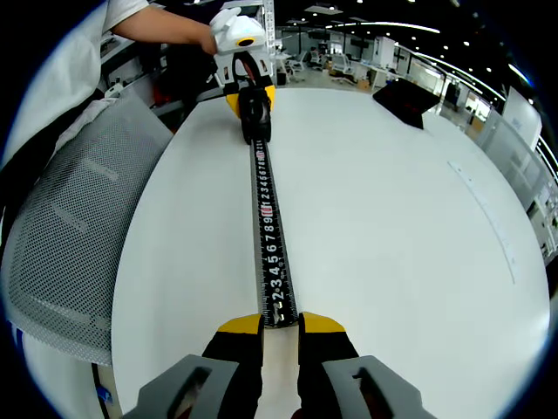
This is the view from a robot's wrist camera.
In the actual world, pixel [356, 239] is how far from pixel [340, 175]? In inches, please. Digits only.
3.7
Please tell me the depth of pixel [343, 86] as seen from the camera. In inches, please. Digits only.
111.1
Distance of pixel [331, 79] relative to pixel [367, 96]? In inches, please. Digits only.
157.1
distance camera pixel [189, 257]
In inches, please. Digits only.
6.3
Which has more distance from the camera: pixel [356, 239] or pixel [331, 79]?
pixel [331, 79]
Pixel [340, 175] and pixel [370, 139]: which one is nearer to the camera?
pixel [340, 175]
